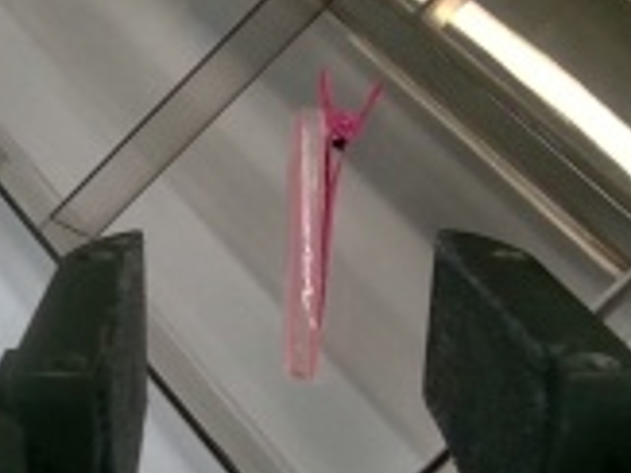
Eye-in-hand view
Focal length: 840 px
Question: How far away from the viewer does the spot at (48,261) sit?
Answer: ~19.0 cm

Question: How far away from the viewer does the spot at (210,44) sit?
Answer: ~20.0 cm

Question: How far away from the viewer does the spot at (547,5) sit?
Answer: ~18.9 cm

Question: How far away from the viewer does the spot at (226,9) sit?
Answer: ~20.2 cm

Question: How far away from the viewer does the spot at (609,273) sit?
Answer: ~17.3 cm

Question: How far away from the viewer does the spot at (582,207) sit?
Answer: ~17.7 cm

